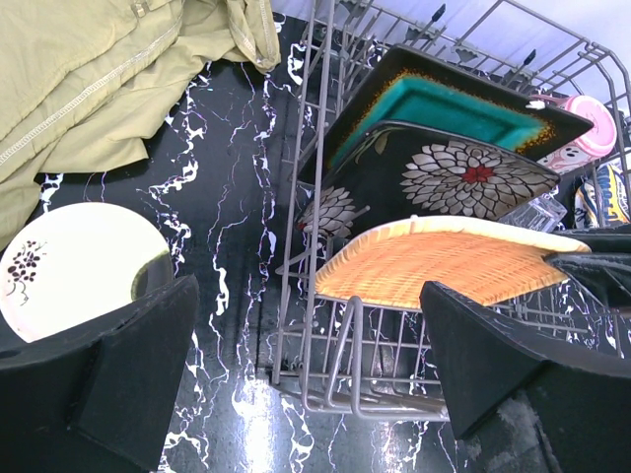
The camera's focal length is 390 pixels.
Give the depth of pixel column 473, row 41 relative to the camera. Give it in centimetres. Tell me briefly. Estimated at 57.6cm.
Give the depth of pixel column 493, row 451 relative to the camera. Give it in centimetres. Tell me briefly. Estimated at 9.1cm.
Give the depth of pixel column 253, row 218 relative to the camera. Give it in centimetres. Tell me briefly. Estimated at 46.3cm.
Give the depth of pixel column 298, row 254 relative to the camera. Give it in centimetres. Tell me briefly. Estimated at 47.0cm.
